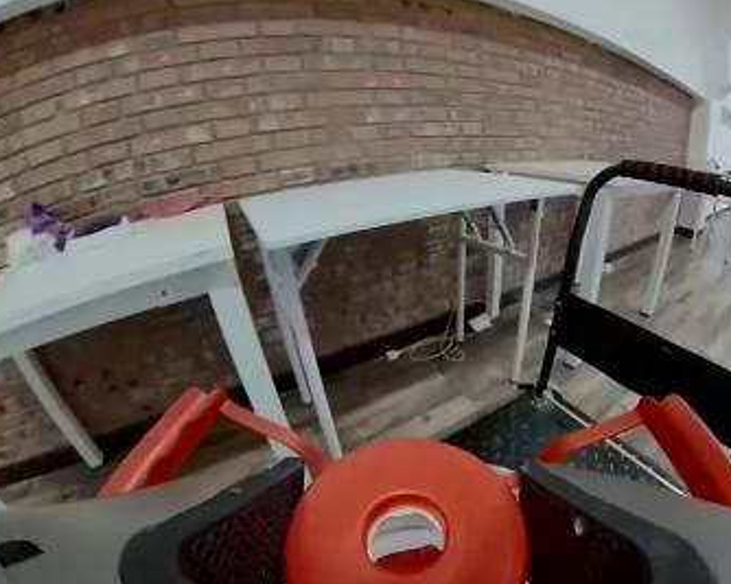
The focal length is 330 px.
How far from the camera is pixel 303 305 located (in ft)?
3.970

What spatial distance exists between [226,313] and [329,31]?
0.949 metres

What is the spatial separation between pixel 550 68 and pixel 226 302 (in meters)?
1.719

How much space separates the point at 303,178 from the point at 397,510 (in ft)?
3.564

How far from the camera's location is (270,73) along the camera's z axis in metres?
0.896

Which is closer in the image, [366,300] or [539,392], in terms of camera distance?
[539,392]

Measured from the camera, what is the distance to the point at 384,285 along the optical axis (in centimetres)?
132.3

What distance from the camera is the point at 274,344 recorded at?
1212 millimetres

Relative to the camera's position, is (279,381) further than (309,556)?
Yes

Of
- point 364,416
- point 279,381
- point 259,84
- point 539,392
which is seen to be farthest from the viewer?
point 279,381

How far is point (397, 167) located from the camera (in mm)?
1171

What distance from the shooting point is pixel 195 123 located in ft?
2.848

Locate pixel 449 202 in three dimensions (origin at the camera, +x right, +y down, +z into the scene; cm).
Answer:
(16.4, -17.9, 62.7)

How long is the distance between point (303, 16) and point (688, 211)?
3651mm

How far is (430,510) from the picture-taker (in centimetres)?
7.5

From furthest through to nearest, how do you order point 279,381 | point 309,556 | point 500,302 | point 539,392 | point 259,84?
point 500,302
point 279,381
point 259,84
point 539,392
point 309,556

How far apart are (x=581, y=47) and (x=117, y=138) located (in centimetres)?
205.5

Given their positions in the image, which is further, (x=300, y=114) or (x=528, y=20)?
(x=528, y=20)

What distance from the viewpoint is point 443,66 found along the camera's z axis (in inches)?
42.97

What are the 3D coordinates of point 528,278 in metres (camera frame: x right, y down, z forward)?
(0.514, -0.045, 0.968)

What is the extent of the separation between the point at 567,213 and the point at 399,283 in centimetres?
115.4

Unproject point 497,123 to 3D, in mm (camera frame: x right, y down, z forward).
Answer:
(556, -737, 1274)

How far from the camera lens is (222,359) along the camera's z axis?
1.146 metres
